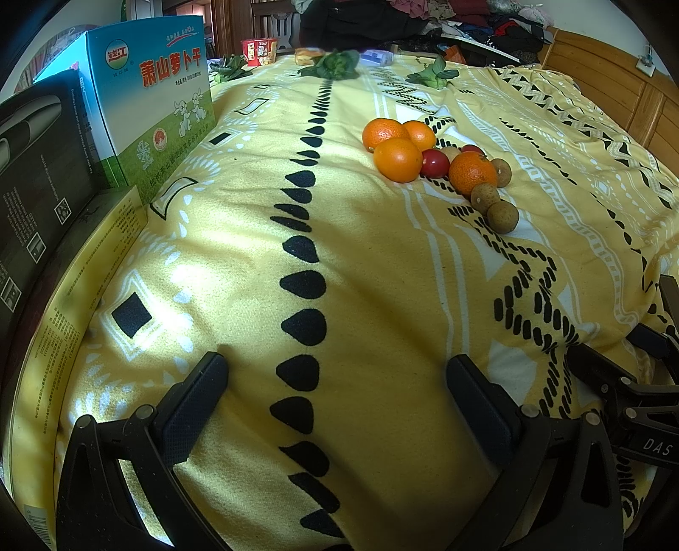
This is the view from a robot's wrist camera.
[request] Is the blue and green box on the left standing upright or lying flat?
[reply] It is standing upright.
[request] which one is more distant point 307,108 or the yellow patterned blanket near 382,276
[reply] point 307,108
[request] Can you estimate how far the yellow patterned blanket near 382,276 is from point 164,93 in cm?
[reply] 22.0
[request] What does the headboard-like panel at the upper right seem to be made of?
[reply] Wood
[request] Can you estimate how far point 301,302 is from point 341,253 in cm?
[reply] 2.8
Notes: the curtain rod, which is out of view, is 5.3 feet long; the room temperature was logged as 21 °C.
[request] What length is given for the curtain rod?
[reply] 5.3 feet
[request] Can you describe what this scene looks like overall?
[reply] A bed or similar surface is covered with a yellow cloth printed with black and white patterns, and a small group of orange, red and brown round fruits sits on it. Boxes stand along the left side, some green plant-like items lie farther back, and clothes are piled in the background. Black gripper parts show along the bottom of the view.
